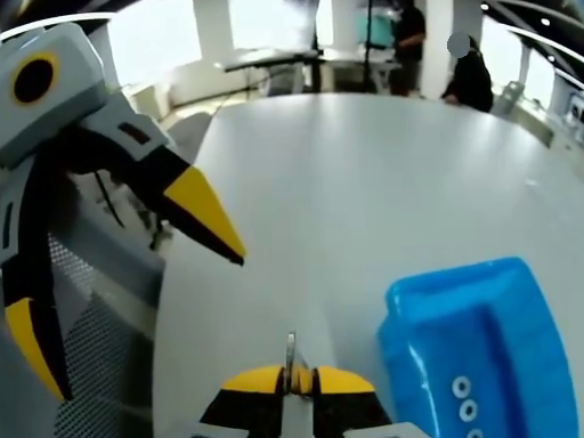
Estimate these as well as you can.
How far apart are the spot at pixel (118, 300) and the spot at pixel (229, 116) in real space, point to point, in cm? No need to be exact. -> Approximately 44 centimeters
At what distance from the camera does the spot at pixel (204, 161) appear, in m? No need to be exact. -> Approximately 0.34 meters
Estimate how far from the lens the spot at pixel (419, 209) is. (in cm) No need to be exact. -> Approximately 24 centimeters
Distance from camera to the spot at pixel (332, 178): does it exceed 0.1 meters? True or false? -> True
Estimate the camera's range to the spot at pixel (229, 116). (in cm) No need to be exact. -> Approximately 49 centimeters
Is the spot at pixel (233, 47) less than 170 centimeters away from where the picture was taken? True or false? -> False
